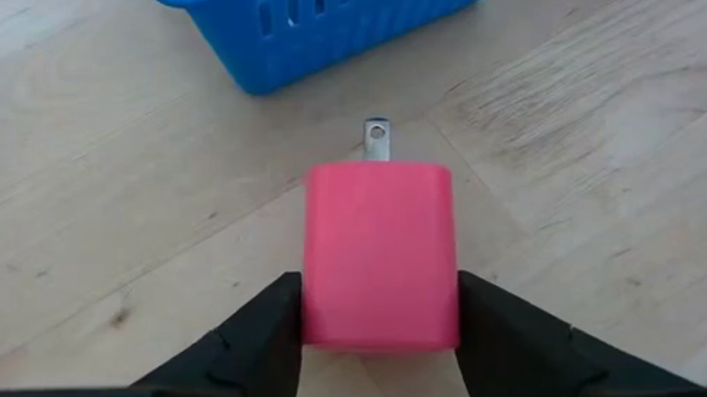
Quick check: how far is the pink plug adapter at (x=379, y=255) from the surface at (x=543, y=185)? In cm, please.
6.6
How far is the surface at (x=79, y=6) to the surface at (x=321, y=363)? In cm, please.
14.5
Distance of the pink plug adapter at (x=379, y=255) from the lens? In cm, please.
9.1
